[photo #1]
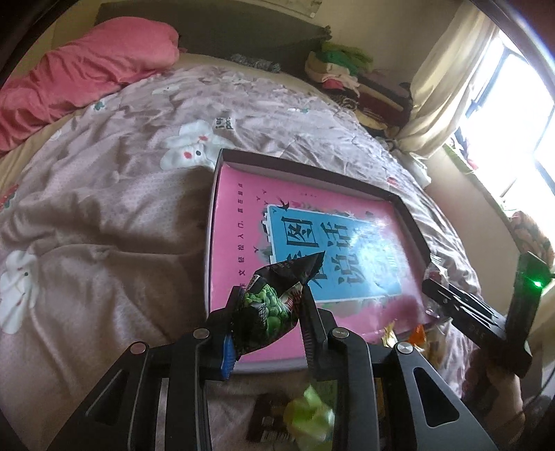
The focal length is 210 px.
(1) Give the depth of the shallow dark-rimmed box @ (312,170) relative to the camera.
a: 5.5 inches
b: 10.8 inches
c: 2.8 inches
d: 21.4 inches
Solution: b
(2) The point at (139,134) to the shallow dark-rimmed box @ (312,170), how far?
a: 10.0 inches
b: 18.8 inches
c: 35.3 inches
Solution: a
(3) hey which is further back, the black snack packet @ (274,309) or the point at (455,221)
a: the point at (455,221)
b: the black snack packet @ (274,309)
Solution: a
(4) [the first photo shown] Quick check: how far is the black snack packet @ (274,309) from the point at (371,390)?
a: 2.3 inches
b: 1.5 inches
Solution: a
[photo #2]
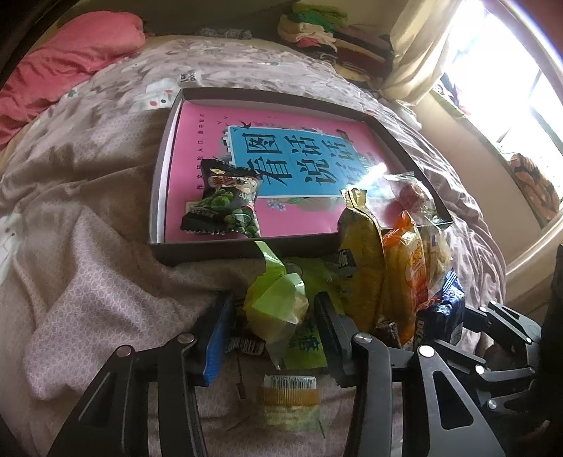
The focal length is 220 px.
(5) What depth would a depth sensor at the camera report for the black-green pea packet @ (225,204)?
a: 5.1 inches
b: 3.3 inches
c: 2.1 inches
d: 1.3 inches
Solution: a
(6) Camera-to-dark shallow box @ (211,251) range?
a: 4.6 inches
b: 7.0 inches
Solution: a
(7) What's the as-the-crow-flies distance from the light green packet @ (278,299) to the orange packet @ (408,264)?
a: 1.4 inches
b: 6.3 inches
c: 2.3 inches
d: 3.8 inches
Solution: d
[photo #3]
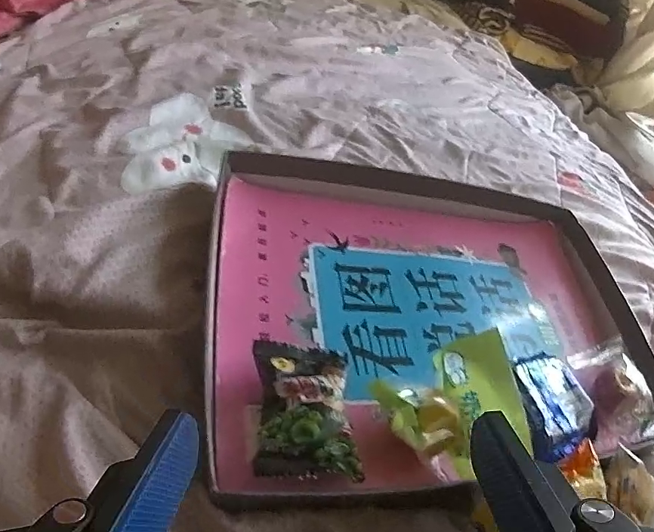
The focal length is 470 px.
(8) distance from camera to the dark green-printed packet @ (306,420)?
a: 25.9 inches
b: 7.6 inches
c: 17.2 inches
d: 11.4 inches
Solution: b
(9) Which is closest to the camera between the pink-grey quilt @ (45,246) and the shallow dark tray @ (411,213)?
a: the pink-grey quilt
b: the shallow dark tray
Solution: a
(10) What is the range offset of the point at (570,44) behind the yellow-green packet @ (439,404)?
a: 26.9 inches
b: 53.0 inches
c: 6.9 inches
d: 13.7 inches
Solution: b
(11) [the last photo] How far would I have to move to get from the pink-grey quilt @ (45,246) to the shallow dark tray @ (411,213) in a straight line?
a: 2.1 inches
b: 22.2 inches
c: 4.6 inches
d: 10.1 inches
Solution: d
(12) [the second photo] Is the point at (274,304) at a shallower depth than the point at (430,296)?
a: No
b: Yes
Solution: b
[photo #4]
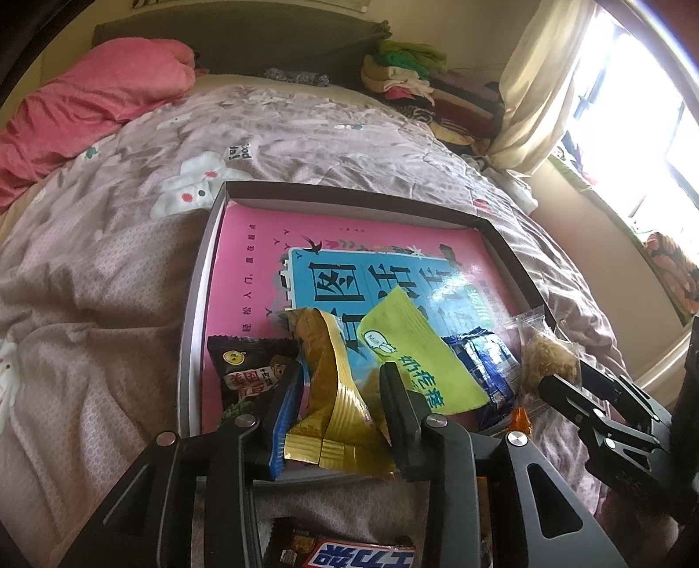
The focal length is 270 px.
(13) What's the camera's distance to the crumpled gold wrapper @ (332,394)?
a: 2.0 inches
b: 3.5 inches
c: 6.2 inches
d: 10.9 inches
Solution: b
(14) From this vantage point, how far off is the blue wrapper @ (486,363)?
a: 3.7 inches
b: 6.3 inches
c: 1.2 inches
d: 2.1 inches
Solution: b
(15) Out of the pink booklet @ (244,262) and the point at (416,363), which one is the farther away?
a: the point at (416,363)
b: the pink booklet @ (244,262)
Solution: b
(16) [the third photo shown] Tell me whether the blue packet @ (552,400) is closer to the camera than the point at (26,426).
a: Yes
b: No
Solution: b
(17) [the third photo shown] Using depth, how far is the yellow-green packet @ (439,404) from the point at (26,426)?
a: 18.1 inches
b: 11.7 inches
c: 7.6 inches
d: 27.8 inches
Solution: c
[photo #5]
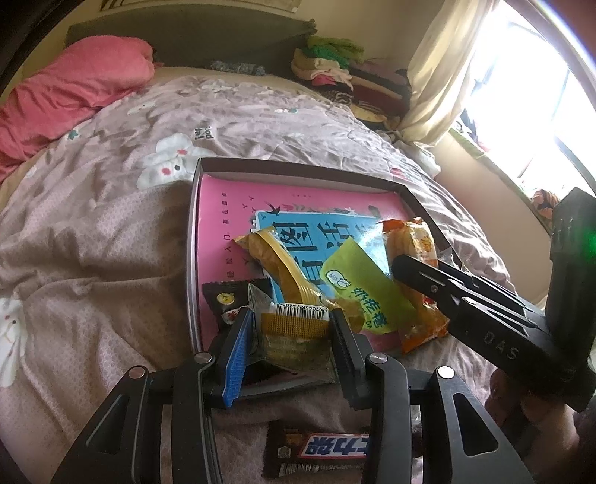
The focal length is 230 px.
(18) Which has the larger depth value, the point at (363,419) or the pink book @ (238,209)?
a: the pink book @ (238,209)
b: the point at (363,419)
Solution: a
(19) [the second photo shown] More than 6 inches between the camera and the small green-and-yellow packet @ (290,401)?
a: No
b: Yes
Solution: a
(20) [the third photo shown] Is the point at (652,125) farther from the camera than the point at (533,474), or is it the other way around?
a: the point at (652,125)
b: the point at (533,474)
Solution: a
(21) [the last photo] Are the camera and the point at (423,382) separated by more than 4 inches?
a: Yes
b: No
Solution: b
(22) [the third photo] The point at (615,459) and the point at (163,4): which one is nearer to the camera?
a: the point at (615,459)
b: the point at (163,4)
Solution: a
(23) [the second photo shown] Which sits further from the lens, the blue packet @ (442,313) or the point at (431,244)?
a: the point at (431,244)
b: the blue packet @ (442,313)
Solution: a
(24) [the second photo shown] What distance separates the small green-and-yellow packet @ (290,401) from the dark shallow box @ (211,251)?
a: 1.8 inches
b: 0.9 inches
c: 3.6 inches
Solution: c
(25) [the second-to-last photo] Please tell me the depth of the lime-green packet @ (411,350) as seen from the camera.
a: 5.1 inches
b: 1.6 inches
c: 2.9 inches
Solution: a
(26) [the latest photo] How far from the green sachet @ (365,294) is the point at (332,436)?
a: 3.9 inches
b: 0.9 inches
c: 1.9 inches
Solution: a
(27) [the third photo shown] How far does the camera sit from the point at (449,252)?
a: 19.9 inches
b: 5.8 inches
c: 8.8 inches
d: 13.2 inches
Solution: d
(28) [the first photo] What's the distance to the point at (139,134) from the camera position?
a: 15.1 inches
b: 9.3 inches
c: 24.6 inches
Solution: b
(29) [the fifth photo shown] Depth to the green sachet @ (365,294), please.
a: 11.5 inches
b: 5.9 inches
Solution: b
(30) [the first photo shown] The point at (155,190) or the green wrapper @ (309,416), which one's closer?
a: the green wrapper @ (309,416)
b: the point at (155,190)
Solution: a
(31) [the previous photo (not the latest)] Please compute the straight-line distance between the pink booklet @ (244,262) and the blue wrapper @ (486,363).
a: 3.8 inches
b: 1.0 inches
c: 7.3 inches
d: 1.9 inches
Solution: c
